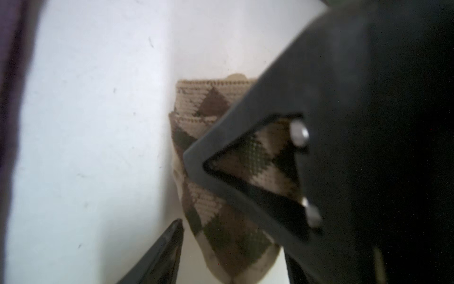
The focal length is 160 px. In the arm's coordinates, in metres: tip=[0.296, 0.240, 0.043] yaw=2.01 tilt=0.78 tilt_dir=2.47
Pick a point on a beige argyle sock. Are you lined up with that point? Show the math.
Beige argyle sock: pixel (252, 158)
Where the gripper would land if it went straight down: (229, 229)
Error right in the image ~ -0.008 m (measured in the arm's xy plane; from this camera angle, the point appears right of the landing spot)
Error up in the image ~ 0.047 m
Image right, in the arm's axes = (cos(yaw), sin(yaw)) = (cos(2.01), sin(2.01)) = (-0.425, 0.905)
Image up, in the arm's axes = (-sin(yaw), cos(yaw)) = (-0.905, -0.425)
Move = error right * image right + error up * image up = -0.008 * (-0.425, 0.905) + 0.047 * (-0.905, -0.425) = (-0.039, -0.027) m
Goal = tip + move = (0.296, 0.240) + (-0.039, -0.027) = (0.257, 0.213) m
Length of the move = sqrt((-0.039)**2 + (-0.027)**2) = 0.047 m
Lined up (within 0.02 m)? 0.047 >= 0.02, so no
